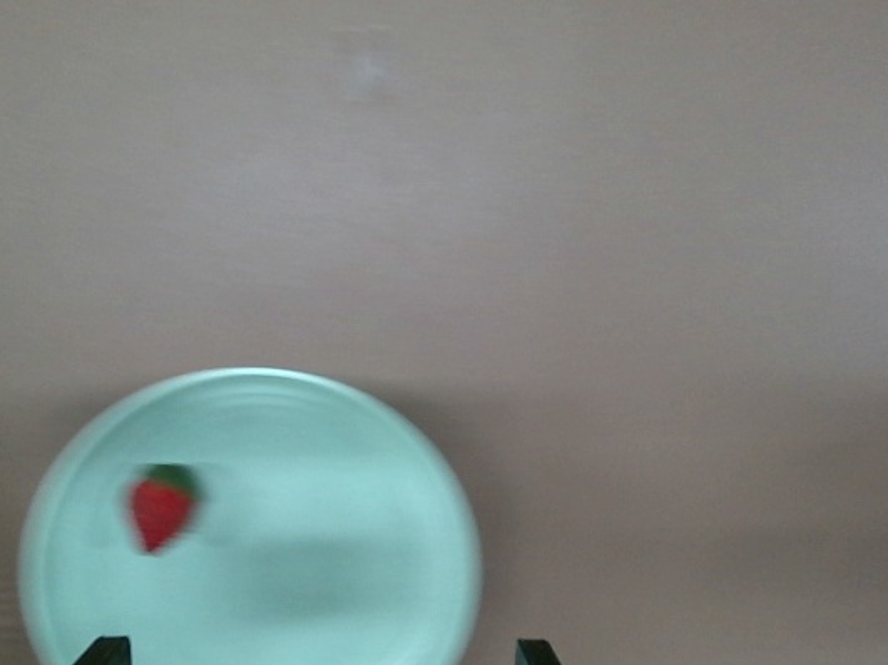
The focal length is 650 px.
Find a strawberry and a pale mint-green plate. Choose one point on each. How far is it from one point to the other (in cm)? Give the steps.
Strawberry: at (166, 492), depth ≈ 27.6 cm
Pale mint-green plate: at (303, 622), depth ≈ 31.9 cm
Offset across the image ≈ 8.8 cm
Depth offset = 31.9 − 27.6 = 4.3 cm
Distance = √(offset across the image² + depth offset²) = √(8.8² + 4.3²) = 9.8 cm
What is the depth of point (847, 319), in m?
0.320
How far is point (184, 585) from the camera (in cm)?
31.1
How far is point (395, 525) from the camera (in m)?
0.314
